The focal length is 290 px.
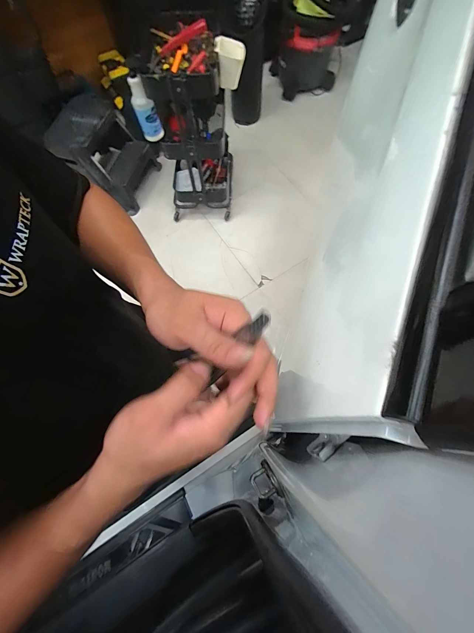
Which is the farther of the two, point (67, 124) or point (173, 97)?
point (67, 124)

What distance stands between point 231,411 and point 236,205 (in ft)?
6.08

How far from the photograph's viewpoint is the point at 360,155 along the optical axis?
1.79m

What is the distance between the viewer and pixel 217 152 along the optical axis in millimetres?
1492

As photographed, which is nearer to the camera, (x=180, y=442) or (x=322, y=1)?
(x=180, y=442)

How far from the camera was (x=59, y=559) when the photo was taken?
0.762ft

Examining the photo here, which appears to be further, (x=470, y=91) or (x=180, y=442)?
(x=470, y=91)

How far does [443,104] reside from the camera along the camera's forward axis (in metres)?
1.15

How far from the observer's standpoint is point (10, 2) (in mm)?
1492

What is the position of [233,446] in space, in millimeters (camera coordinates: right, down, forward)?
(-12, 393, 869)

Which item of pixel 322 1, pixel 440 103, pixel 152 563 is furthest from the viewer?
pixel 322 1

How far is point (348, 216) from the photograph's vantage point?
178.3 cm

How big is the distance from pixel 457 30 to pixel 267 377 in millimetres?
1317

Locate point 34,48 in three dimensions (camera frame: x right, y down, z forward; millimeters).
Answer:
(-1152, -1527, 1638)

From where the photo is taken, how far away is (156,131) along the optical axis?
52.82 inches

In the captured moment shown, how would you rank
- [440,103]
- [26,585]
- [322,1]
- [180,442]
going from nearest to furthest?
[180,442], [26,585], [440,103], [322,1]

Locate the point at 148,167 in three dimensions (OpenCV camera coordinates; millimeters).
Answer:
(-639, -1070, 2069)

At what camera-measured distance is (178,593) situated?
668mm

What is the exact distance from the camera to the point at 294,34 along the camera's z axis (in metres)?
1.98

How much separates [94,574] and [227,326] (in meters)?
0.93

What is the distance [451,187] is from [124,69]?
2250mm

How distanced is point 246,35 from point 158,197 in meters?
1.11

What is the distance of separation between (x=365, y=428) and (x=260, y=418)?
0.08 metres
